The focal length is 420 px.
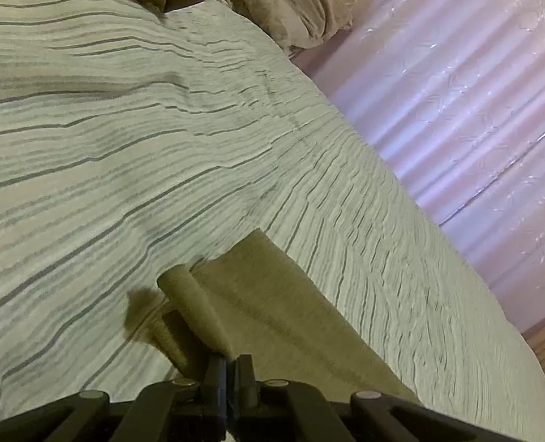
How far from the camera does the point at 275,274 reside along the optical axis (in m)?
0.218

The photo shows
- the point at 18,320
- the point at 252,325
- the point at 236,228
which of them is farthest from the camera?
the point at 236,228

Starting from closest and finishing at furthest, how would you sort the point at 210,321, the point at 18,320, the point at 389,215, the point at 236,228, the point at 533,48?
the point at 18,320
the point at 210,321
the point at 236,228
the point at 389,215
the point at 533,48

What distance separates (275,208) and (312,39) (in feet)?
5.232

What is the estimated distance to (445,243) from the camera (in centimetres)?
123.0

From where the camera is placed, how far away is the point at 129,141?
0.675 feet

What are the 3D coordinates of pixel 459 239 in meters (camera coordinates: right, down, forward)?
(0.928, 0.073, 1.930)

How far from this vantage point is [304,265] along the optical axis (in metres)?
0.289

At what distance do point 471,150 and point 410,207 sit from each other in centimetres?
96.3

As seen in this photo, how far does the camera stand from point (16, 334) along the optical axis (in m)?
0.099

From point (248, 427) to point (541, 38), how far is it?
219.1 centimetres

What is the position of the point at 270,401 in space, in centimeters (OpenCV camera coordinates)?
(0.0, 4.6, 10.0)

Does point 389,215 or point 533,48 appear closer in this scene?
point 389,215

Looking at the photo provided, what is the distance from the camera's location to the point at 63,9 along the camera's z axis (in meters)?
0.193

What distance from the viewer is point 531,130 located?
1.707 metres

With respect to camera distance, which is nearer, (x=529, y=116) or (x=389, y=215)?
(x=389, y=215)

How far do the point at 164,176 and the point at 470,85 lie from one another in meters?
1.913

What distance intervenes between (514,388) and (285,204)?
778 mm

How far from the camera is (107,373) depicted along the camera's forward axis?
0.119 meters

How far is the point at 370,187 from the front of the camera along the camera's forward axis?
809 mm

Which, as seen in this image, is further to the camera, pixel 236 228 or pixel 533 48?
pixel 533 48

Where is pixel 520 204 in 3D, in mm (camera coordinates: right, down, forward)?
(1224, -107, 1804)

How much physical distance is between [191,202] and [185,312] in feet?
0.287
